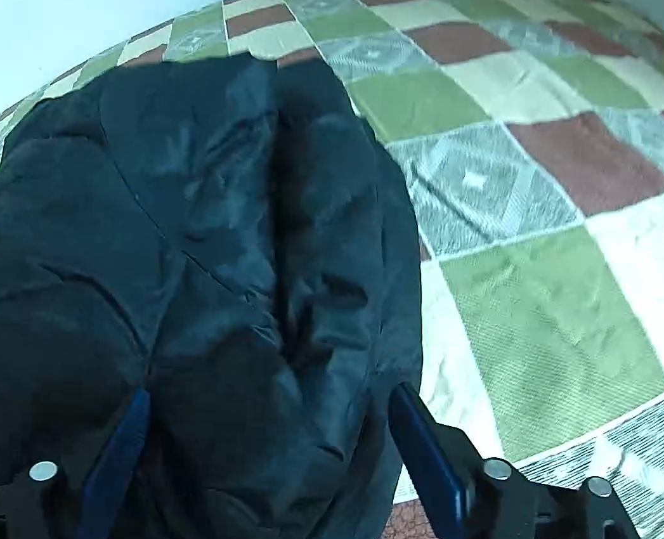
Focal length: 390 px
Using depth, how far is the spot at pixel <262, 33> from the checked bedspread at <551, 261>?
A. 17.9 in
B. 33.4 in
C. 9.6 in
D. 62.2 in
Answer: A
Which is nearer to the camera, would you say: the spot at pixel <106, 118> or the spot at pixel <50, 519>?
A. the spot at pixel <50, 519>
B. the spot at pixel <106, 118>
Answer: A
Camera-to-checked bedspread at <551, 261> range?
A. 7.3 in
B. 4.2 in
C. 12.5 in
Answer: A
